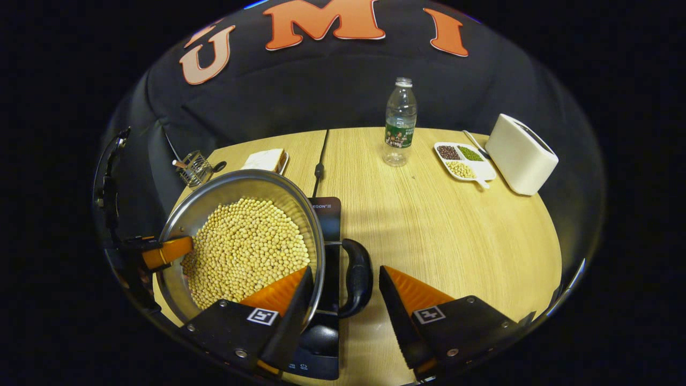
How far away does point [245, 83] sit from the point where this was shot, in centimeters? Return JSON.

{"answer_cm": 38.2}

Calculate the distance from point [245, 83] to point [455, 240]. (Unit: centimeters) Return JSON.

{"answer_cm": 75.1}

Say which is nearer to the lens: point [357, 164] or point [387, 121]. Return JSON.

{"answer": "point [387, 121]"}

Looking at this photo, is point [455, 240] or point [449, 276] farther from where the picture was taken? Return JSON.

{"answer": "point [455, 240]"}

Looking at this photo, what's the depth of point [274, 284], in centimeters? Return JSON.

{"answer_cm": 10.3}

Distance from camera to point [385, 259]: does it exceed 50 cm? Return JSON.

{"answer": false}

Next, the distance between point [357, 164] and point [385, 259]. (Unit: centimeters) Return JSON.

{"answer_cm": 22.8}

